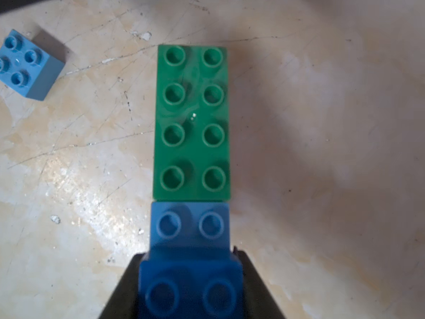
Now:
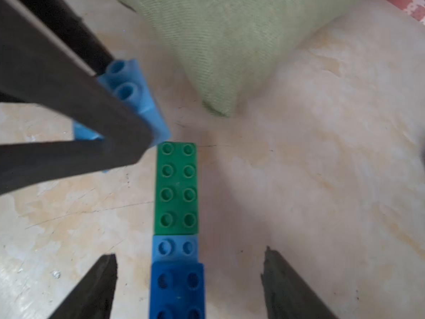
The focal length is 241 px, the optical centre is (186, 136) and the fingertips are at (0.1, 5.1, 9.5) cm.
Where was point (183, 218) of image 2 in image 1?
[204, 175]
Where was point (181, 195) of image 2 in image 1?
[199, 135]
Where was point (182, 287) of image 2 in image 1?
[199, 309]
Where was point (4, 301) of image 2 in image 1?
[5, 246]
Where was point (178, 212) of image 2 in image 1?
[194, 164]
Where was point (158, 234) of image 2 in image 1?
[161, 201]
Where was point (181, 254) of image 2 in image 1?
[200, 235]
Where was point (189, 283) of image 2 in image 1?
[212, 301]
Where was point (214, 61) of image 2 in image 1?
out of view
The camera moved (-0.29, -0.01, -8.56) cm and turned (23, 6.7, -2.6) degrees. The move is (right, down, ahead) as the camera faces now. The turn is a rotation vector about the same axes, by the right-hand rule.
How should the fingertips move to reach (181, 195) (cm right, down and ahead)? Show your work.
Same point in image 1: (199, 135)
Lens distortion: small, but non-square pixels can throw off triangulation
Estimated depth ≈ 17.7 cm
Right of the camera ≈ -0.4 cm
Down from the camera ≈ 4.0 cm
From the fingertips = (right, down, depth) - fingertips = (-0.4, 4.0, 17.7) - (0.1, 5.1, 9.5) = (-0.5, -1.1, 8.2) cm
Between the fingers? no
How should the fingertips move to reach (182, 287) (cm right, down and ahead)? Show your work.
Same point in image 1: (199, 309)
Lens distortion: small
Without the rotation = (199, 309) rotated by (-23, -6.7, 2.6) degrees = (154, 533)
Parallax in y = 533 - 287 = 246 px
Pixels from centre = 533 - 136 = 397 px
Depth = (focal length * move down - pixels from centre * move ahead) / parallax = (241 * (-0.01) - 397 * (-8.56)) / 246 = (-2.41 - (-3398.32)) / 246 = 3395.91 / 246 = 13.8 cm
Right of the camera ≈ -0.2 cm
Down from the camera ≈ 8.1 cm
From the fingertips = (right, down, depth) - fingertips = (-0.2, 8.1, 13.8) - (0.1, 5.1, 9.5) = (-0.3, 3.0, 4.3) cm
Between the fingers? no
